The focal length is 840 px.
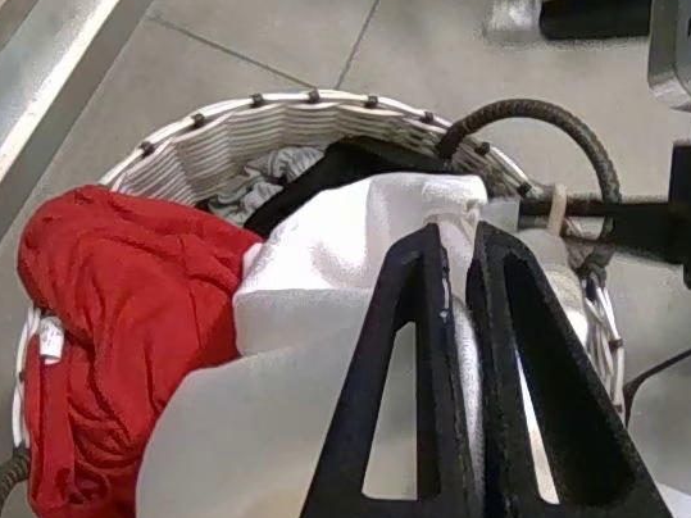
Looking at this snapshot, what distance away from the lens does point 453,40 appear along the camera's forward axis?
105.7 centimetres

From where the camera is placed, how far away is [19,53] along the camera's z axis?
74.8cm

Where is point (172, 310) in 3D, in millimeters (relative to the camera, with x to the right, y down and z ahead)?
(-93, 28, 453)

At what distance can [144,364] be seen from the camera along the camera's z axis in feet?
1.469

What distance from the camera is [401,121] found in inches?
22.72

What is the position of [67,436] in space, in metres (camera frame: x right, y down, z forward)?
(-0.150, 0.097, 0.455)

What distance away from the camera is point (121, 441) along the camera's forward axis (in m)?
0.445

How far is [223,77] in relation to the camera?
0.967m

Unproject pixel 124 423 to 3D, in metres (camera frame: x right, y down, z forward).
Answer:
(-0.116, 0.087, 0.442)

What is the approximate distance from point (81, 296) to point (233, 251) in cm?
9.1

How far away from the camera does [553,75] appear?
1067mm

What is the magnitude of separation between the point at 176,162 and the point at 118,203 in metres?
0.099

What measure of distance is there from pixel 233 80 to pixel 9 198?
0.286 m

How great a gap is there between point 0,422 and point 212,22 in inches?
19.98

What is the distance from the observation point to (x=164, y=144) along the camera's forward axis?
0.538 m

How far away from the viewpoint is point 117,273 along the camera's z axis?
0.451 m
